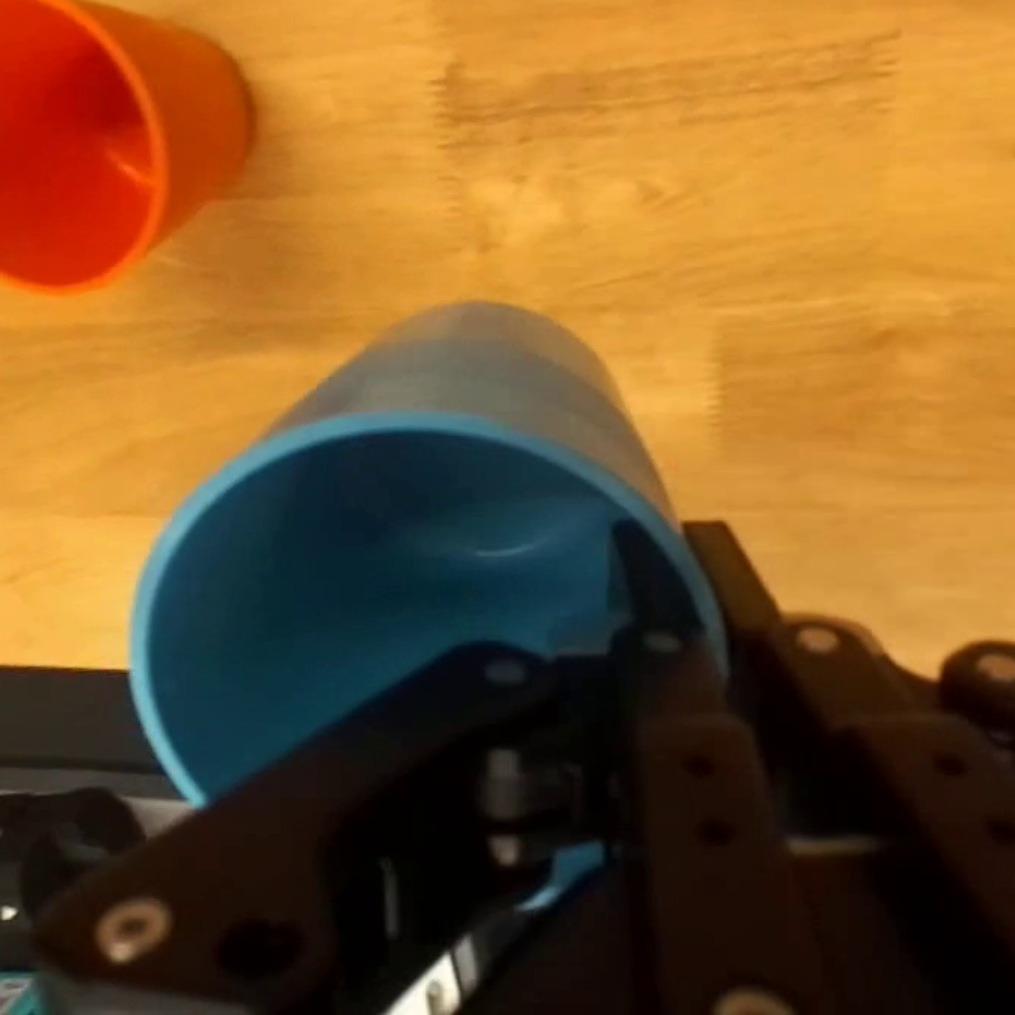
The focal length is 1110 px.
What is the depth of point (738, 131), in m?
0.329
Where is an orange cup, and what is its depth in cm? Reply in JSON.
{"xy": [35, 142], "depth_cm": 34.2}
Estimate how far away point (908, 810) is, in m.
0.093
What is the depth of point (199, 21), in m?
0.348
